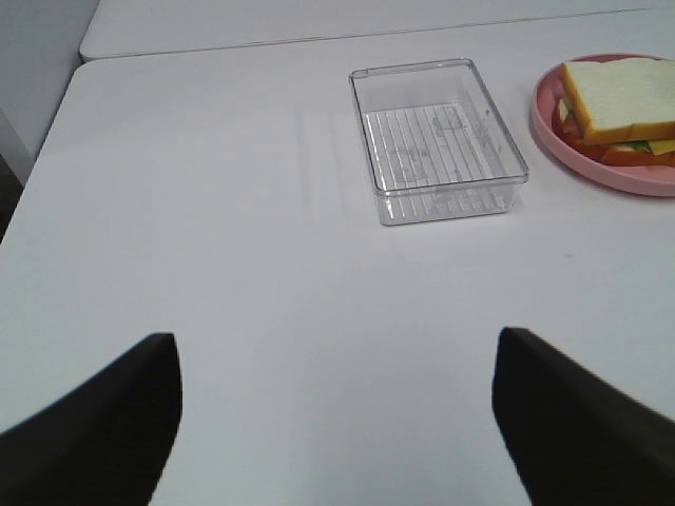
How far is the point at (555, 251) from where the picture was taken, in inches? 17.7 inches.
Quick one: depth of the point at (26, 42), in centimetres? 57.8 centimetres.
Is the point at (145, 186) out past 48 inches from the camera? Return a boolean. False
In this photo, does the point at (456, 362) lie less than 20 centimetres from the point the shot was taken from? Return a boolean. False
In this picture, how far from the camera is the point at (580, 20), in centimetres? 70.0 centimetres.
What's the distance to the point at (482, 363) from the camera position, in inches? 15.1 inches.
